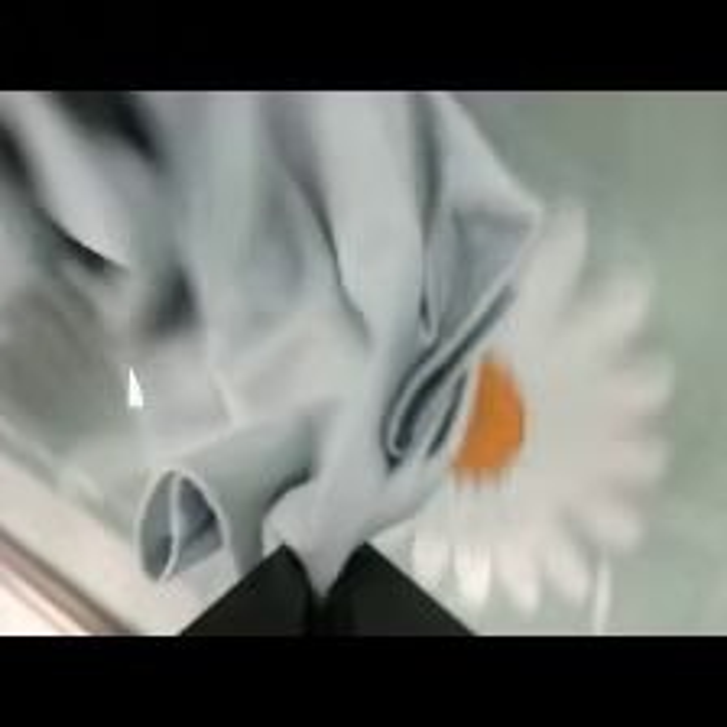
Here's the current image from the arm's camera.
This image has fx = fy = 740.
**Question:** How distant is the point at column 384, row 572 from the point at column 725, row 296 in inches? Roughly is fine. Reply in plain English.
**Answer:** Close to 4 inches.

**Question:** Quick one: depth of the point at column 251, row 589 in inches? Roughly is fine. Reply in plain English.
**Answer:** Roughly 6 inches from the viewpoint.

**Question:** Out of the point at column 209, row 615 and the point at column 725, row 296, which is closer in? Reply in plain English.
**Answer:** The point at column 209, row 615 is nearer.

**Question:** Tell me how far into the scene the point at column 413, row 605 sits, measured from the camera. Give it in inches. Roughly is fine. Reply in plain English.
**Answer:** 6 inches.

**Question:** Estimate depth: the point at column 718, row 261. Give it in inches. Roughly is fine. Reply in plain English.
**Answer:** I'd estimate 7 inches.

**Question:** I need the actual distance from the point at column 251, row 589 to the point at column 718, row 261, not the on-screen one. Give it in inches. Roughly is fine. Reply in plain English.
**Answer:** approx 5 inches

